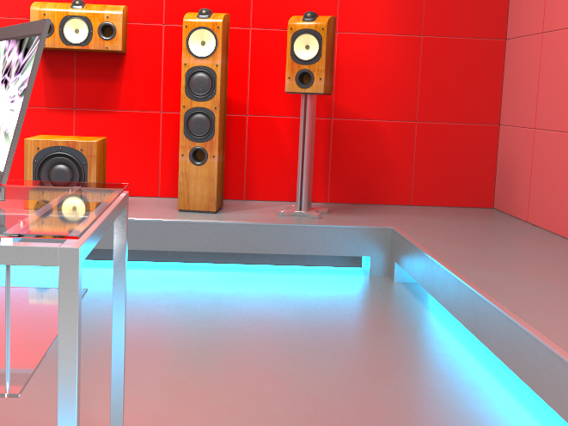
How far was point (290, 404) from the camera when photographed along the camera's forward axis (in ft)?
7.20

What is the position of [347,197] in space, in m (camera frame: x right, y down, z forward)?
(0.38, -0.10, 4.55)

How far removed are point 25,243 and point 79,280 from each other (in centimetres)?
8

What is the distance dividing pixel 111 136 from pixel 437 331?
2294 mm

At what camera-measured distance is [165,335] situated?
274 cm

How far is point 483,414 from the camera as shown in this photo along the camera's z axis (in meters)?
2.21

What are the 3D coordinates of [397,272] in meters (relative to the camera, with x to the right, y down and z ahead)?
(0.55, 0.29, 3.72)

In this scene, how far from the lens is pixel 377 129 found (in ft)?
14.8

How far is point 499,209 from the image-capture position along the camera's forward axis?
4538 millimetres

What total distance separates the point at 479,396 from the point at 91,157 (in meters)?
2.27

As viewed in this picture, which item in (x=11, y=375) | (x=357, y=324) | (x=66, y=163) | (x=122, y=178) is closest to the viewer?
(x=11, y=375)

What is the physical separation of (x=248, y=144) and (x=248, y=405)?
2.47 m

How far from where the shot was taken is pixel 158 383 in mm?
2297

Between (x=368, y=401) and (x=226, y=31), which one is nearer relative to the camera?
(x=368, y=401)

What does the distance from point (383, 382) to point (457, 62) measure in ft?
8.55

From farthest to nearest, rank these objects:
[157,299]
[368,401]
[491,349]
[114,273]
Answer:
1. [157,299]
2. [491,349]
3. [368,401]
4. [114,273]

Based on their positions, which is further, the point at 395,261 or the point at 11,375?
the point at 395,261

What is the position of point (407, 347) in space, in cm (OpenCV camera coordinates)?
(44, 48, 276)

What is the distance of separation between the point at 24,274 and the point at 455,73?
8.72 ft

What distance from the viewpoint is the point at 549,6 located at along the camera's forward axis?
3917 mm

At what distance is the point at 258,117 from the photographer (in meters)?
4.43

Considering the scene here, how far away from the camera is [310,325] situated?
9.72 ft

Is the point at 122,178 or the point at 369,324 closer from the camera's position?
the point at 369,324
